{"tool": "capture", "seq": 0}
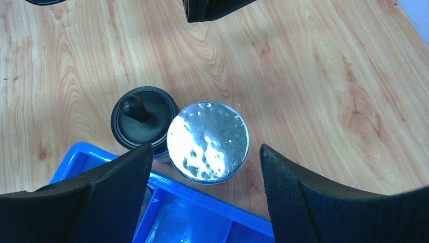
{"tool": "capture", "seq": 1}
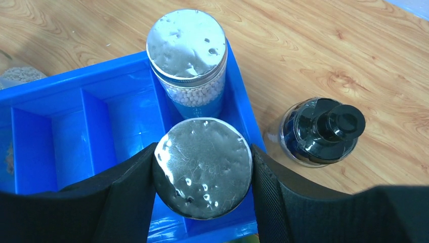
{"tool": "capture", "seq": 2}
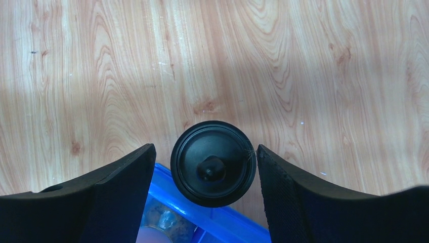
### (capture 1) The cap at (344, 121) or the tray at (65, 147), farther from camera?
The tray is further away.

